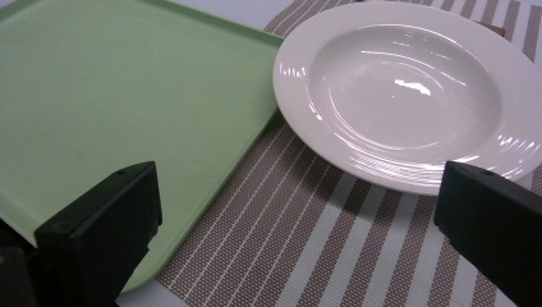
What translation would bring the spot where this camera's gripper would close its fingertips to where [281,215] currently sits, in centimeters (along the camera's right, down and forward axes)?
(-0.1, 3.8, 8.8)

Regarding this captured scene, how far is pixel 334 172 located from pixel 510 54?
0.185 metres

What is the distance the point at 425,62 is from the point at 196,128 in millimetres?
225

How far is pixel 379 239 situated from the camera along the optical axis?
0.189m

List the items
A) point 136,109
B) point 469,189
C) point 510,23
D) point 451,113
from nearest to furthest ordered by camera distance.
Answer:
point 469,189 → point 451,113 → point 136,109 → point 510,23

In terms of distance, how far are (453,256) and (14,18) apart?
1.729ft

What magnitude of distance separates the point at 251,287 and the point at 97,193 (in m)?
0.133

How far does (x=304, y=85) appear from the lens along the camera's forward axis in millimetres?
230

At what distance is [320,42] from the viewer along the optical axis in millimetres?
256

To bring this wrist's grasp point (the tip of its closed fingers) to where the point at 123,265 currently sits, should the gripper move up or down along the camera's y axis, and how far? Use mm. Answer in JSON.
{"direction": "down", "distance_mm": 22}

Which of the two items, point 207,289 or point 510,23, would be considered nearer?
point 207,289

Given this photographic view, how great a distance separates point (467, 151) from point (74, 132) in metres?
0.323

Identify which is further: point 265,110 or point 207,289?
point 265,110

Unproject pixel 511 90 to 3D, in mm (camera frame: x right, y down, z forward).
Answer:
(191, -50, 218)

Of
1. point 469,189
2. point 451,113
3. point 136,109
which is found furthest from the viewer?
point 136,109

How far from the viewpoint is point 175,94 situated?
0.885 feet

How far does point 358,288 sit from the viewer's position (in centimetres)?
17.3

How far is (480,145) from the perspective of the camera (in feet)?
0.657

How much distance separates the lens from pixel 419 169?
0.183m

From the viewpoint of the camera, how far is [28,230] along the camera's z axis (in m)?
0.197

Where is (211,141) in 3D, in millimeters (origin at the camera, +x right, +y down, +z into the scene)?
(-51, -10, 239)

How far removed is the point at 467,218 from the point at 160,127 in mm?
234

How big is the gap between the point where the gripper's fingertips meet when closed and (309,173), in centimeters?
10.9

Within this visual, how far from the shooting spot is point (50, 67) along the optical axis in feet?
0.971

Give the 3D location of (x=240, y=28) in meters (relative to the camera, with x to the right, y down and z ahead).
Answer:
(-0.033, -0.138, 0.308)

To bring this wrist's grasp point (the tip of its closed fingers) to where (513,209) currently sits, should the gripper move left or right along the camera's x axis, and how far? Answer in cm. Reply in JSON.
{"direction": "right", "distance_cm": 4.9}
